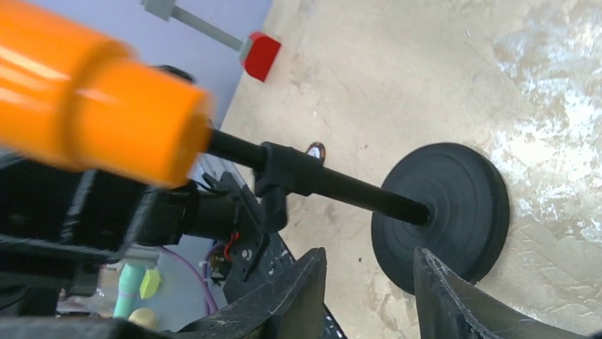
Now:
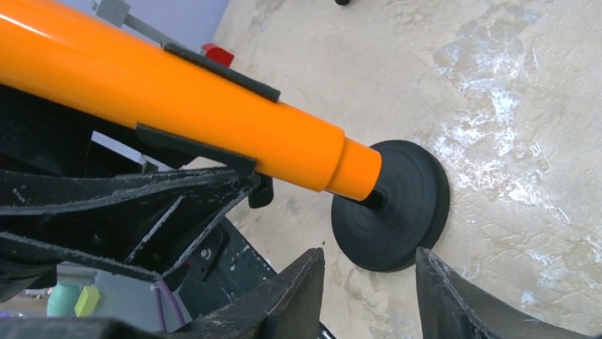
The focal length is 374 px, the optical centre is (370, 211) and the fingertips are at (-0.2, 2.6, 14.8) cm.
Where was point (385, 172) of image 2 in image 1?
[431, 182]
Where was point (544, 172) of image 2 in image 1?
out of view
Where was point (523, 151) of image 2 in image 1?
out of view
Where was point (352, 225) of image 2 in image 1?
[393, 241]
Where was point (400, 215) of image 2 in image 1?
[446, 236]
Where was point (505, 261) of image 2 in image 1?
[570, 317]
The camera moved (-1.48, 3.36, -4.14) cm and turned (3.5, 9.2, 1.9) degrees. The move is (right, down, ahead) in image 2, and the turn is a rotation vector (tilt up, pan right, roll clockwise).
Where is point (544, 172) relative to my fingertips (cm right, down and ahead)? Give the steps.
Match in image 1: out of view, so can't triangulate
Estimated depth ≈ 25.3 cm
Right of the camera = (x - centre x) · depth / focal length = (544 - 370) · 25.3 / 374 = 11.8 cm
Down from the camera = (y - centre y) · depth / focal length = (172 - 211) · 25.3 / 374 = -2.6 cm
Offset = (right, down, depth) - fingertips = (11.8, -2.6, 25.3) - (-0.2, 2.6, 14.8) = (12.0, -5.2, 10.5) cm
Between the fingers? no
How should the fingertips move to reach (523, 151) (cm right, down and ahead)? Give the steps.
Match in image 1: out of view, so can't triangulate
Estimated depth ≈ 26.5 cm
Right of the camera = (x - centre x) · depth / focal length = (523 - 370) · 26.5 / 374 = 10.8 cm
Down from the camera = (y - centre y) · depth / focal length = (151 - 211) · 26.5 / 374 = -4.3 cm
Offset = (right, down, depth) - fingertips = (10.8, -4.3, 26.5) - (-0.2, 2.6, 14.8) = (11.0, -6.9, 11.7) cm
Between the fingers? no
